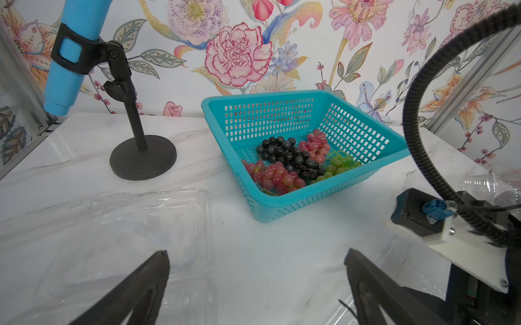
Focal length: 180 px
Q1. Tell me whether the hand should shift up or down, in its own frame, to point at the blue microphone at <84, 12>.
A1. up

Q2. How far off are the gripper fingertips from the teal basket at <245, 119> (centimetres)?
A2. around 33.5 centimetres

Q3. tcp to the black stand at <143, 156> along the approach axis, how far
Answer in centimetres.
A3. around 23.8 centimetres

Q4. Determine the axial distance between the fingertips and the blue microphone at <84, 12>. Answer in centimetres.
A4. around 19.1 centimetres

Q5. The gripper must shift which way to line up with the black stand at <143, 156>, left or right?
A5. left

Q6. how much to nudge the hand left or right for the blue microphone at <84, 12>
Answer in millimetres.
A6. left by 197 millimetres

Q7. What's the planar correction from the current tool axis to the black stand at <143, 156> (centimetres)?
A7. left by 21.0 centimetres / down by 6.0 centimetres

